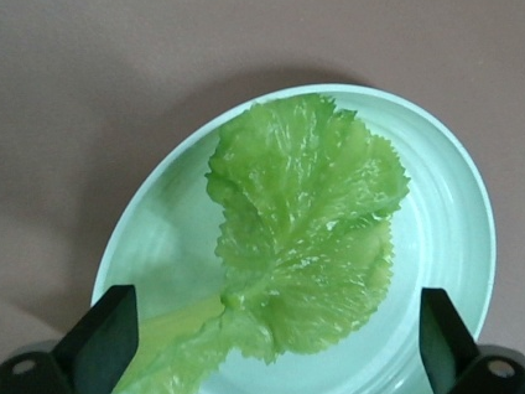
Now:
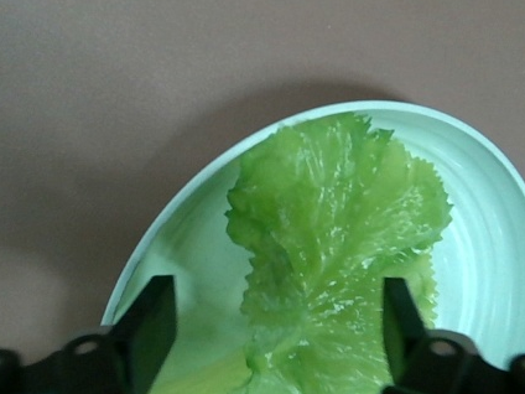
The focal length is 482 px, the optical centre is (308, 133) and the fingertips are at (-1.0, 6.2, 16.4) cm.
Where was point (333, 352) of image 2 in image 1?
[300, 301]
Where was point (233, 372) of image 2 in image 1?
[208, 305]
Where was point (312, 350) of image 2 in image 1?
[282, 298]
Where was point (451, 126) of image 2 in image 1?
[407, 110]
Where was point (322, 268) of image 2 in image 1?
[291, 228]
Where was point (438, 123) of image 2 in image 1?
[396, 106]
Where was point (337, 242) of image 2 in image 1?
[304, 206]
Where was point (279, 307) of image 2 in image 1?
[249, 253]
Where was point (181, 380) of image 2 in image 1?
[166, 315]
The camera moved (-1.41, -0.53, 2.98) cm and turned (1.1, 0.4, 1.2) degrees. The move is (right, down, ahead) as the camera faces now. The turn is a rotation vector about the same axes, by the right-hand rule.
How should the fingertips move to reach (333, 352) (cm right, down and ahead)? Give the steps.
Same point in image 1: (300, 301)
Lens distortion: small
Corrected for the turn = (300, 301) rotated by (-1.1, -0.4, -1.2) degrees = (300, 312)
Parallax in y = 312 - 352 = -40 px
Pixels from centre = 312 - 133 = 179 px
Depth = (focal length * move down - pixels from centre * move ahead) / parallax = (482 * (-0.53) - 179 * 2.98) / (-40) = (-255.46 - 533.42) / (-40) = -788.88 / (-40) = 19.7 cm
Right of the camera = (x - centre x) * depth / focal length = (333 - 308) * 19.7 / 482 = 1.0 cm
Down from the camera = (y - centre y) * depth / focal length = (352 - 133) * 19.7 / 482 = 9.0 cm
From the fingertips = (right, down, depth) - fingertips = (1.0, 9.0, 19.7) - (-1.0, 6.2, 16.4) = (2.0, 2.8, 3.3) cm
Would closing now pinch that exact spot? no
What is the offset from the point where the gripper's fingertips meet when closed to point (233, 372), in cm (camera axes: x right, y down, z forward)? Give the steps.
Same point in image 1: (208, 305)
Lens distortion: small
Corrected for the turn = (208, 305) rotated by (-1.1, -0.4, -1.2) degrees = (208, 318)
Parallax in y = 318 - 372 = -54 px
Pixels from centre = 318 - 133 = 185 px
Depth = (focal length * move down - pixels from centre * move ahead) / parallax = (482 * (-0.53) - 185 * 2.98) / (-54) = (-255.46 - 551.3) / (-54) = -806.76 / (-54) = 14.9 cm
Right of the camera = (x - centre x) * depth / focal length = (233 - 308) * 14.9 / 482 = -2.3 cm
Down from the camera = (y - centre y) * depth / focal length = (372 - 133) * 14.9 / 482 = 7.4 cm
From the fingertips = (right, down, depth) - fingertips = (-2.3, 7.4, 14.9) - (-1.0, 6.2, 16.4) = (-1.3, 1.2, -1.5) cm
Would closing now pinch that exact spot? maybe
